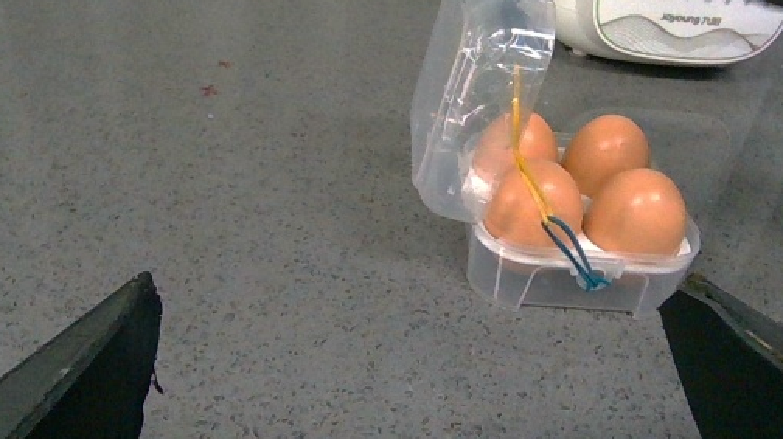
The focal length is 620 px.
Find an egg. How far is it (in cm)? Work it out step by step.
Position in the image: (634, 217)
Edges: (590, 208), (686, 213)
Size in the image = √((686 - 590)² + (213 - 208)²) = 96 px
Physical size ≈ 3.7 cm
Distance = focal length · physical size / size in the image = 620 · 3.7 / 96 = 23.9 cm
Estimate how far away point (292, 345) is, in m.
0.251
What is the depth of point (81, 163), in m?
0.359
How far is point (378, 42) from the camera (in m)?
0.546
